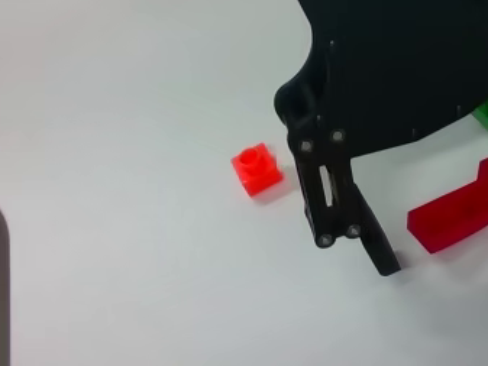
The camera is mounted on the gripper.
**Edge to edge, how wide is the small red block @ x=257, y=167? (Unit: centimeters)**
1.6 centimeters.

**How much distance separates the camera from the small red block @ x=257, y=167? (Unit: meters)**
0.346 meters.

